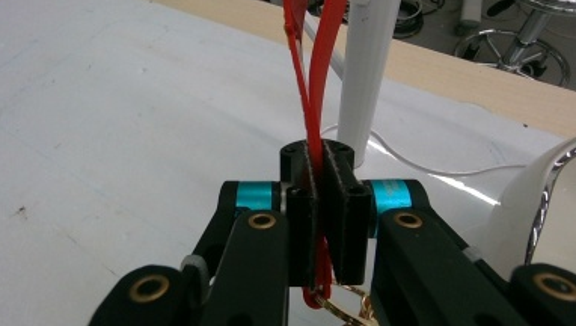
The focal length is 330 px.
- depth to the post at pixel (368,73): 15 centimetres
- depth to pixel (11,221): 23 centimetres
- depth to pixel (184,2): 37 centimetres
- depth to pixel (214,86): 29 centimetres
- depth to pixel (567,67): 97 centimetres
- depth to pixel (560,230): 19 centimetres
